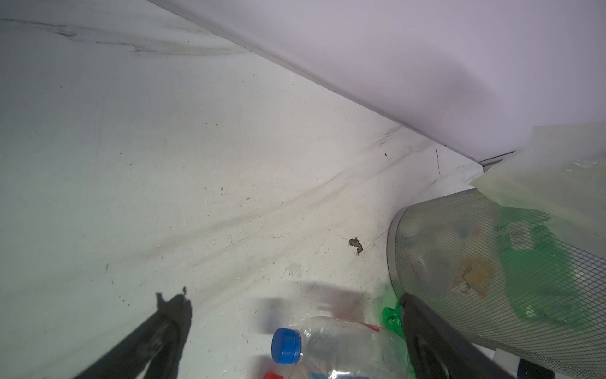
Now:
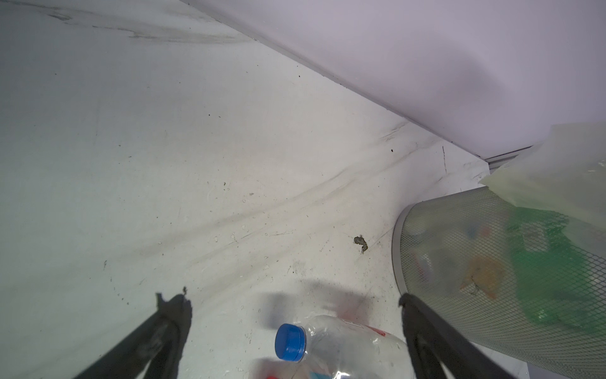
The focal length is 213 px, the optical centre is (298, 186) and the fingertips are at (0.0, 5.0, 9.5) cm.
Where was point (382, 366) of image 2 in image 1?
[377, 363]
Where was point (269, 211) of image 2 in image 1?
[265, 215]
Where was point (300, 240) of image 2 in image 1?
[296, 243]
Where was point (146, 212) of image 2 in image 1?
[146, 217]
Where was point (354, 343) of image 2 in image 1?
[349, 342]
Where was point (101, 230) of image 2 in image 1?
[103, 234]
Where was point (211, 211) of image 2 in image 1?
[209, 215]
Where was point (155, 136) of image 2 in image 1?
[155, 144]
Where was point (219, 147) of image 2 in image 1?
[217, 153]
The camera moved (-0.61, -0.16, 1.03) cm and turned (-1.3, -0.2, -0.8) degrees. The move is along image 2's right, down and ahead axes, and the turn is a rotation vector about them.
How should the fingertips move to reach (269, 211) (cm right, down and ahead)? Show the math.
Same point in image 1: (265, 215)
Lens distortion: small
With the camera's turn undone = (265, 215) rotated by (1.3, 0.2, 0.8) degrees = (265, 210)
Parallax in x = 265 - 269 = -4 px, too small to triangulate
Estimated depth ≈ 27.9 cm
Right of the camera ≈ -3.8 cm
Down from the camera ≈ 3.1 cm
Offset = (right, down, depth) - fingertips = (-3.8, 3.1, 27.9) - (0.0, 5.0, 9.5) = (-3.8, -1.9, 18.4) cm
Between the fingers? no
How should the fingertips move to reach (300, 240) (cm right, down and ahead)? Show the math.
Same point in image 1: (296, 243)
Lens distortion: small
With the camera's turn undone = (296, 243) rotated by (1.3, 0.2, 0.8) degrees = (296, 238)
Parallax in x = 296 - 300 = -4 px, too small to triangulate
Estimated depth ≈ 29.3 cm
Right of the camera ≈ 0.3 cm
Down from the camera ≈ 7.0 cm
Offset = (right, down, depth) - fingertips = (0.3, 7.0, 29.3) - (0.0, 5.0, 9.5) = (0.3, 2.0, 19.8) cm
Between the fingers? no
